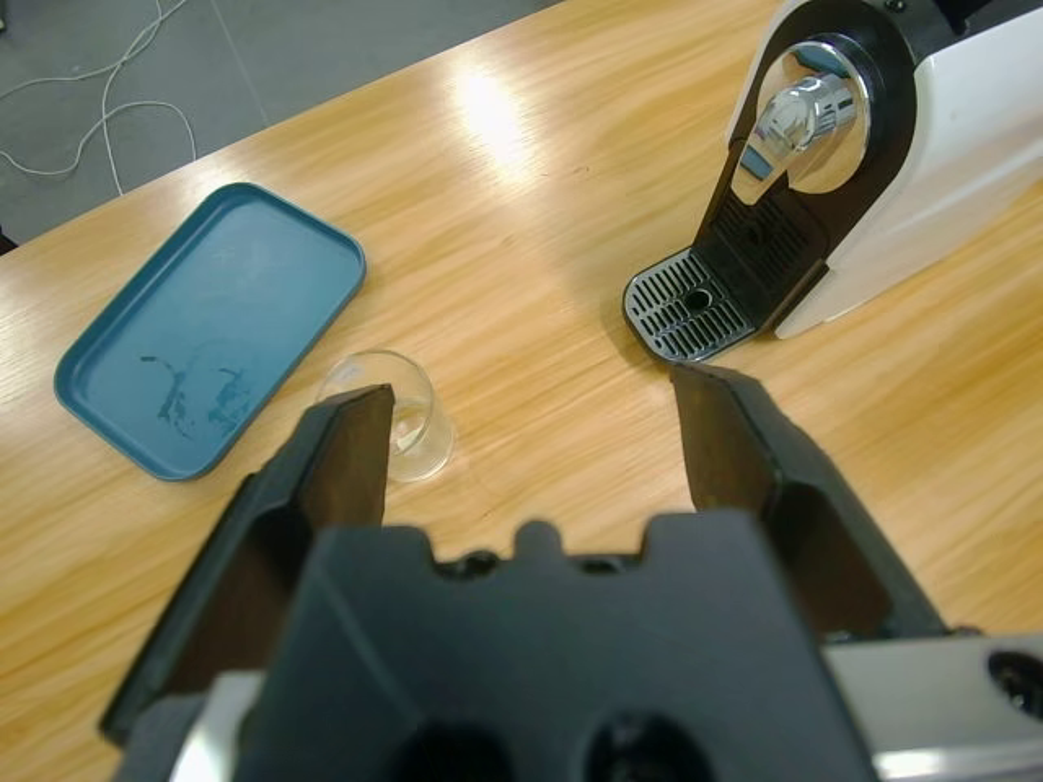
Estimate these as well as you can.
Q1. Width across the blue tray at pixel [180, 362], please.
A. 0.127 metres B. 0.454 metres C. 0.240 metres
A1. C

Q2. Estimate how far from the lens the blue tray at pixel [180, 362] is.
A. 1.696 metres B. 0.635 metres C. 0.389 metres D. 1.038 metres
A2. C

